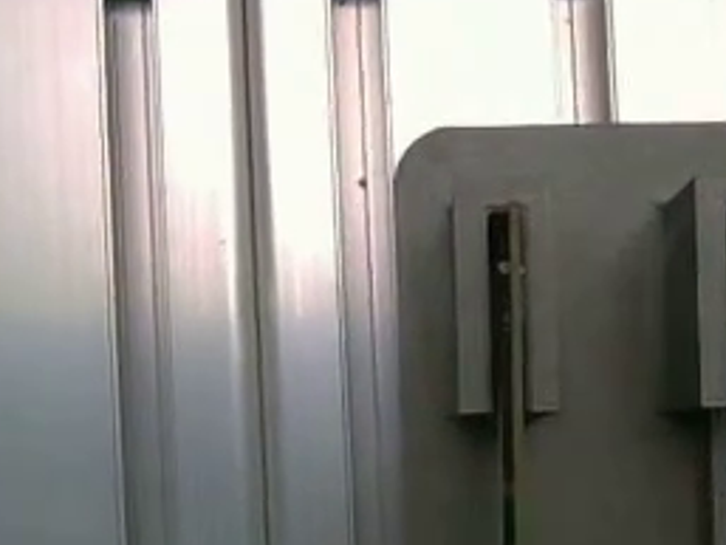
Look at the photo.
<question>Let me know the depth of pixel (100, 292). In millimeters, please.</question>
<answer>That's 201 mm.</answer>
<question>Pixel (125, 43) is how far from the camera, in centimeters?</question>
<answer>About 21.0 cm from the camera.</answer>
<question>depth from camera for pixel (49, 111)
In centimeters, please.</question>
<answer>That's 20.6 cm.</answer>
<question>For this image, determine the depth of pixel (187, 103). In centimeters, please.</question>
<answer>Somewhere near 20.5 cm.</answer>
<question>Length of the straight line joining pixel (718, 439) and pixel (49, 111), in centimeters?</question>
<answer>Approximately 12.9 cm.</answer>
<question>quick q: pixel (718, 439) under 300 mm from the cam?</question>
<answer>yes</answer>
